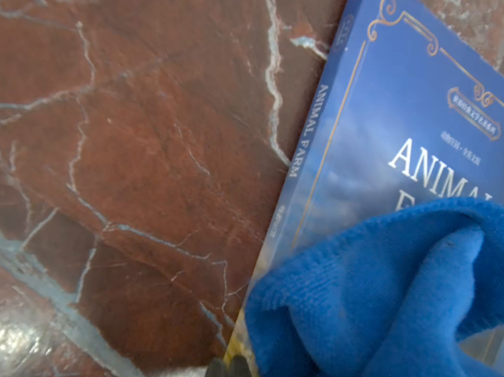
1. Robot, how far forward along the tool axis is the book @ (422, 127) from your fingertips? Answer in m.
0.058
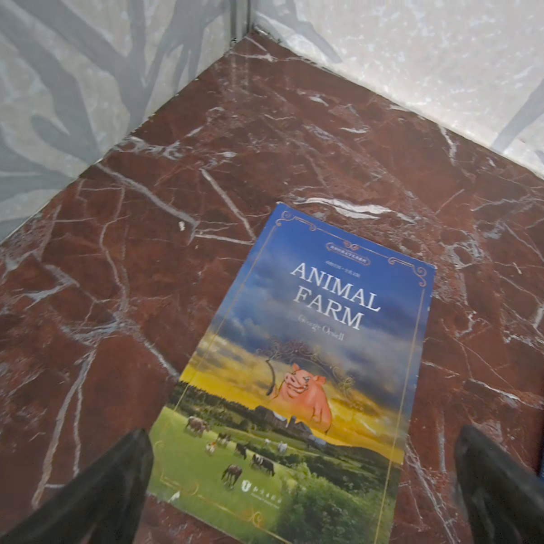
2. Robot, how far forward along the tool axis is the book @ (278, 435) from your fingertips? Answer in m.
0.064
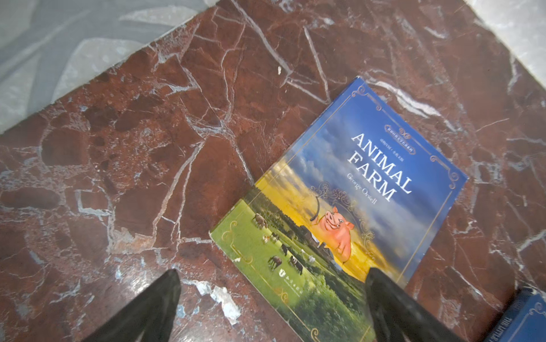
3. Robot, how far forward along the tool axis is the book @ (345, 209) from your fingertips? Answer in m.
0.081
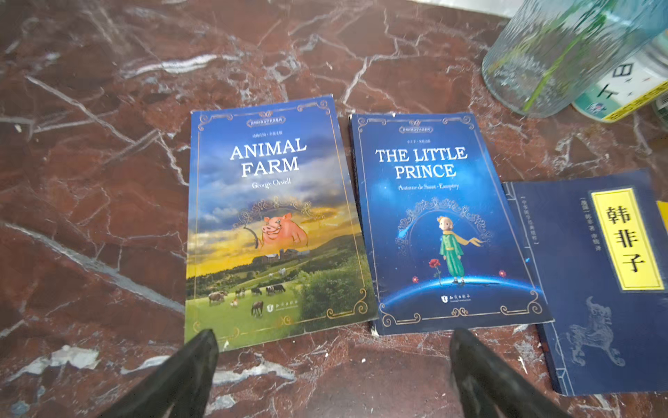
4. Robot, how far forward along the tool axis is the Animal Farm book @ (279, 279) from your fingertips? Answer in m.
0.084
